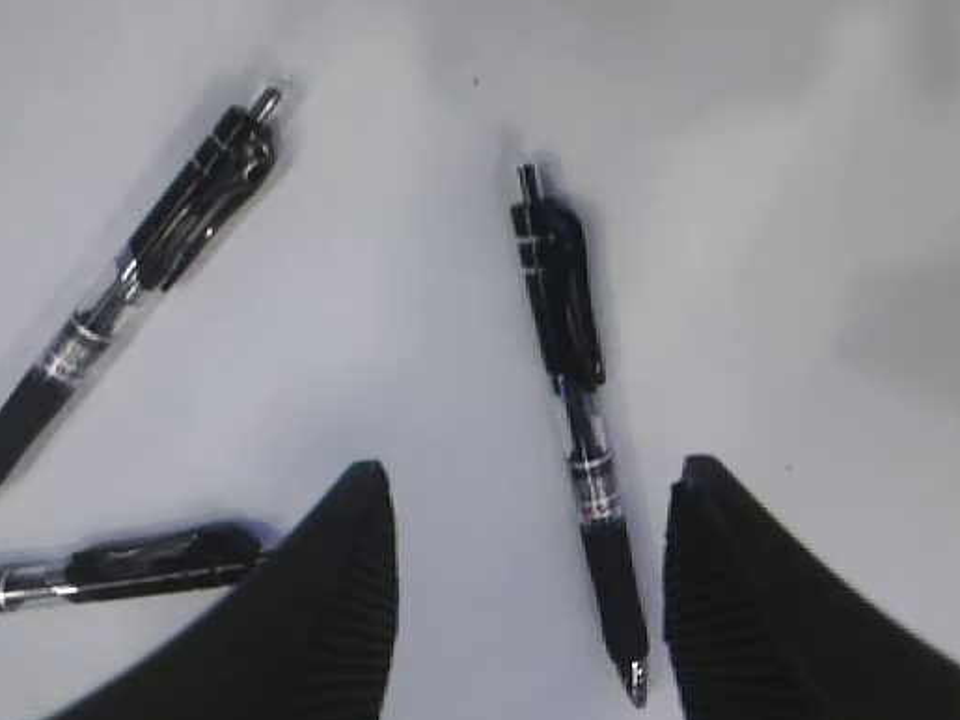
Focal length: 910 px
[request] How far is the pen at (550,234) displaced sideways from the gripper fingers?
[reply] It comes to 0.8 cm to the right.
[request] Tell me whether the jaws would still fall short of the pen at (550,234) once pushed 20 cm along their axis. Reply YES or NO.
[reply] NO
